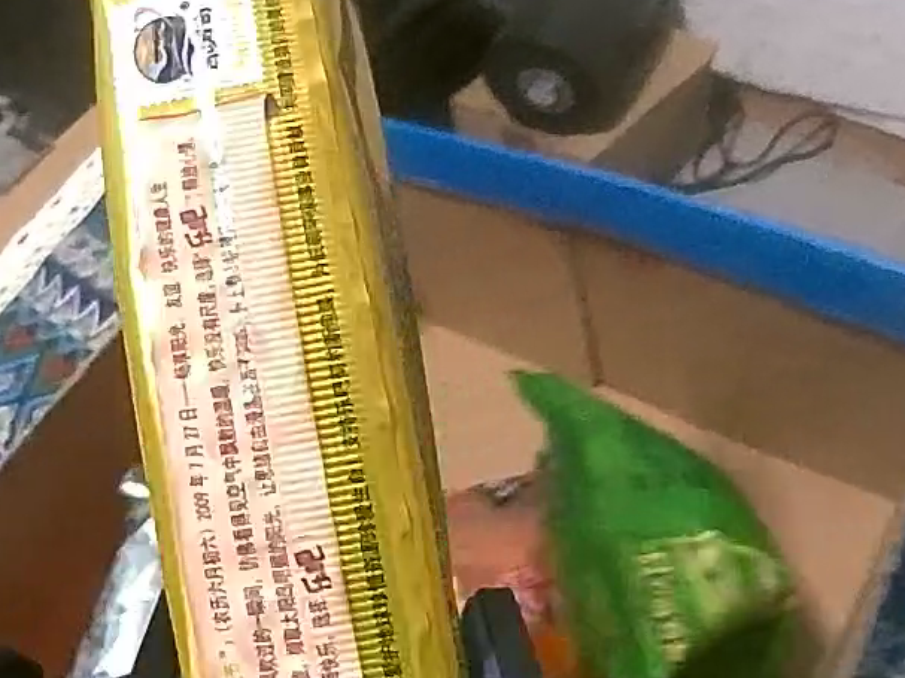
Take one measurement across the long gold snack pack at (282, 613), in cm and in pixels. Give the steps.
True size ≈ 2.9 cm
Edge pixels: (175, 632), (449, 584)
Apparent size = √((449 − 175)² + (632 − 584)²) = 278 px
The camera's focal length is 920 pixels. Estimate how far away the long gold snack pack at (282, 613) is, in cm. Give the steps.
Distance = focal length × true size ÷ apparent size = 920 × 2.9 ÷ 278 = 9.6 cm
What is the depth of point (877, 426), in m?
0.246
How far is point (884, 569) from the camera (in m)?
0.160
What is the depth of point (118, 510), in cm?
30.2
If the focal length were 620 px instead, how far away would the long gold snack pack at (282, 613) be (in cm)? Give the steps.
Distance = focal length × true size ÷ apparent size = 620 × 2.9 ÷ 278 = 6.5 cm
